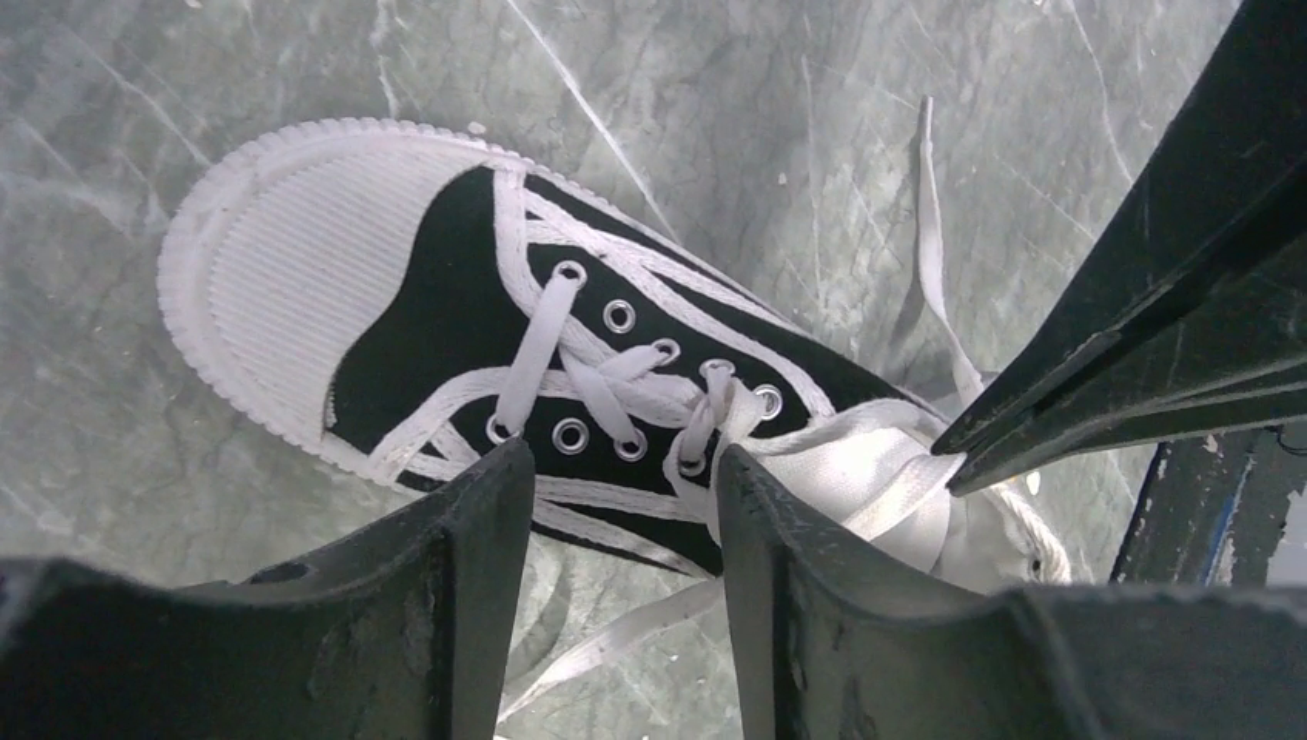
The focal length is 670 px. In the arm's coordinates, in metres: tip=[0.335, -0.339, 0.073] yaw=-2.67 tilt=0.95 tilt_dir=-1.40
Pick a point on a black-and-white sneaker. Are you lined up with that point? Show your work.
Black-and-white sneaker: at (424, 307)
Spot straight below the gripper: (608, 447)
Gap right in the picture ≈ -0.042 m
Gap up in the picture ≈ 0.033 m
Picture right, in the arm's axes = (cos(yaw), sin(yaw)) = (cos(-2.67), sin(-2.67)) = (-0.891, -0.454)
Picture up, in the arm's axes = (-sin(yaw), cos(yaw)) = (0.454, -0.891)
Move = gap right × picture right + gap up × picture up = -0.042 × (-0.891, -0.454) + 0.033 × (0.454, -0.891) = (0.052, -0.010) m
Target = tip + move = (0.335, -0.339) + (0.052, -0.010) = (0.387, -0.349) m
Distance to move = √(0.052² + (-0.010)²) = 0.053 m
Lined up (within 0.02 m)? 0.053 ≥ 0.02, so no
